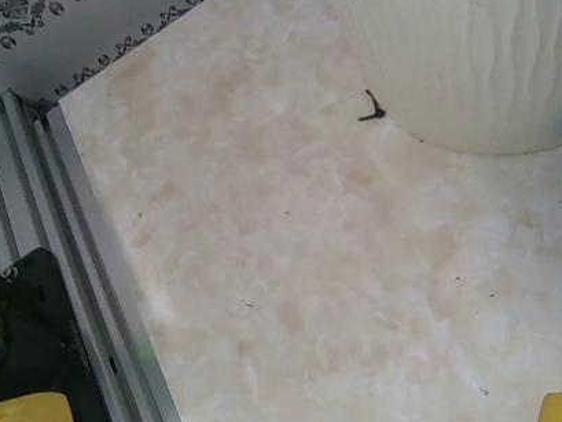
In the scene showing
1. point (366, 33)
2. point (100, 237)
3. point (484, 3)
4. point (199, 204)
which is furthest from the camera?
point (100, 237)

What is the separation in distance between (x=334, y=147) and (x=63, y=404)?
1.111 feet

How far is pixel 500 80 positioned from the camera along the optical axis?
0.926ft

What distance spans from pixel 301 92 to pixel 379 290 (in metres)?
0.183

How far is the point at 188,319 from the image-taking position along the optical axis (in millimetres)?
391

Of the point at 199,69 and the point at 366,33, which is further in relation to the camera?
the point at 199,69

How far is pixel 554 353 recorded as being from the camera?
0.983ft

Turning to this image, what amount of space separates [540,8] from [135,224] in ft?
1.088

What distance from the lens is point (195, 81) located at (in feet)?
1.622

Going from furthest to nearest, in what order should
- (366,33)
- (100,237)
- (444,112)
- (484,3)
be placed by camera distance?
1. (100,237)
2. (444,112)
3. (366,33)
4. (484,3)

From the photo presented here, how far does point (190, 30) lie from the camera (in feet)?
1.729

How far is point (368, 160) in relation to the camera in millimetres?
397

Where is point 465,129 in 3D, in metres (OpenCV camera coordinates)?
(0.118, -0.052, 0.341)

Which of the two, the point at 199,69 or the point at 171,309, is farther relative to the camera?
the point at 199,69

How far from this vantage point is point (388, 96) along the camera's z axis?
367 mm

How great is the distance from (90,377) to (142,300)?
6.5cm

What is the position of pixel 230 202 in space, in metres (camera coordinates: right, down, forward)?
(-0.039, -0.006, 0.423)

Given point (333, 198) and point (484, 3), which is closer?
point (484, 3)

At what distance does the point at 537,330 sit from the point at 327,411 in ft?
0.441

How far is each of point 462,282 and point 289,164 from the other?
0.521 feet

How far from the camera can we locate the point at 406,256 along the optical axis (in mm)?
355

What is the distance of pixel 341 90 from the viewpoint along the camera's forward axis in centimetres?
43.3

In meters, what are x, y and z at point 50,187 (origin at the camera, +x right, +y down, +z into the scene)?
(-0.218, -0.022, 0.518)
